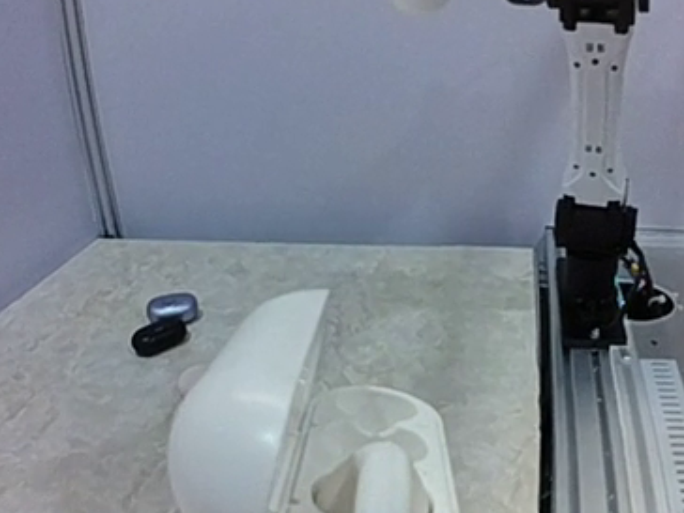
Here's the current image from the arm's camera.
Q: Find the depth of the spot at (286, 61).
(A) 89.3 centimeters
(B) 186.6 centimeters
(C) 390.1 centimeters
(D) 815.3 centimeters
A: (A)
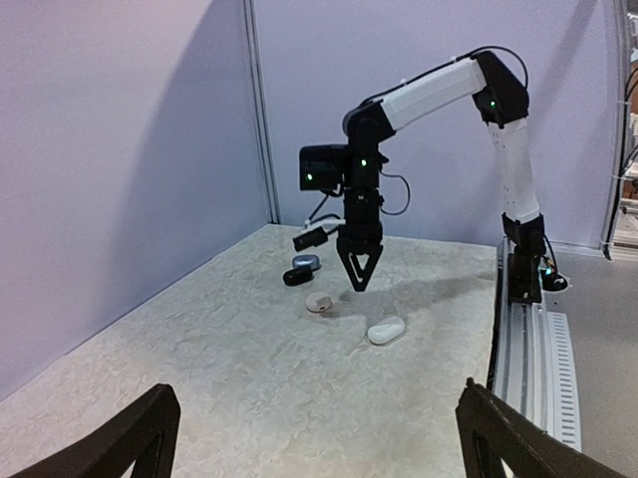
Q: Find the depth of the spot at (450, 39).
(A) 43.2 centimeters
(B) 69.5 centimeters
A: (B)
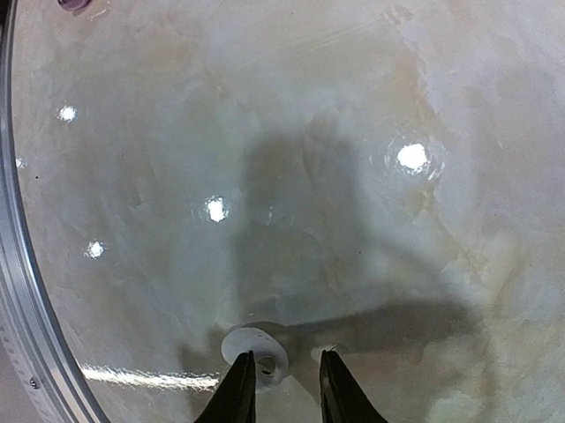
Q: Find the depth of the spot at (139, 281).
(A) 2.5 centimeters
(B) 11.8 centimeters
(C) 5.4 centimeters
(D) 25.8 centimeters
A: (B)
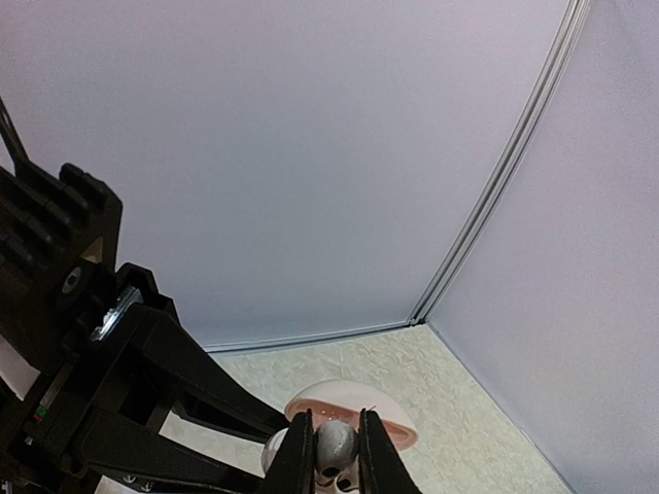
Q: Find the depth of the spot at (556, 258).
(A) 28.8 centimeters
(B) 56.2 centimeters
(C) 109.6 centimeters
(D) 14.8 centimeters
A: (B)
